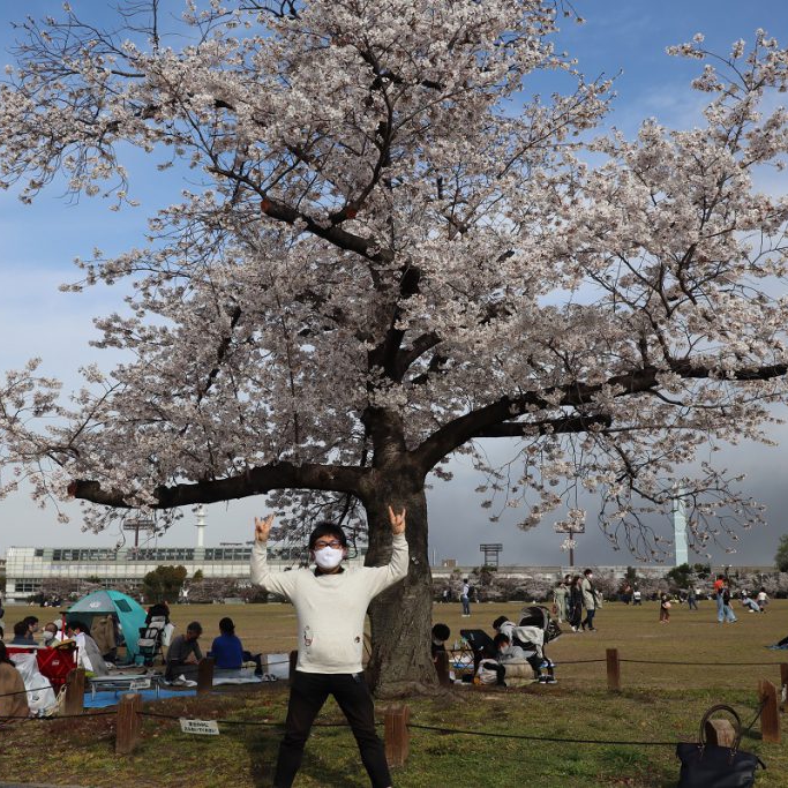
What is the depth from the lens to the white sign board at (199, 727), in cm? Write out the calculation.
Edges: (179, 726), (219, 728)
True size across the line of sight ≈ 39.5 cm
Size in pixels = √((219 − 179)² + (728 − 726)²) = 40 px
Focal length ≈ 930 px
Depth = focal length × true size ÷ size in pixels = 930 × 39.5 ÷ 40 = 918.4 cm
